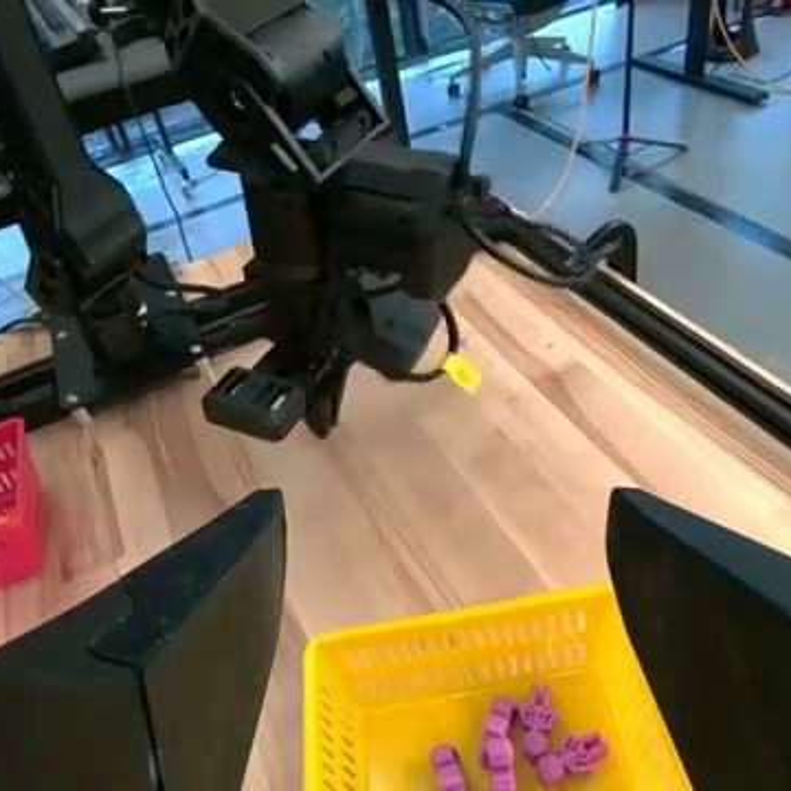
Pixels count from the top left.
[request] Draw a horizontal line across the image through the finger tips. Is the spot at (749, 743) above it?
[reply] No.
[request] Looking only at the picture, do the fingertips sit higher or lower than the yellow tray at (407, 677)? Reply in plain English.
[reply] The fingertips are higher in the picture.
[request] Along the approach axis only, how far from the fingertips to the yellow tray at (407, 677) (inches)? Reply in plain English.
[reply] Looking down the gripper's axis, the fingertips are behind the yellow tray at (407, 677) by 7.3 in.
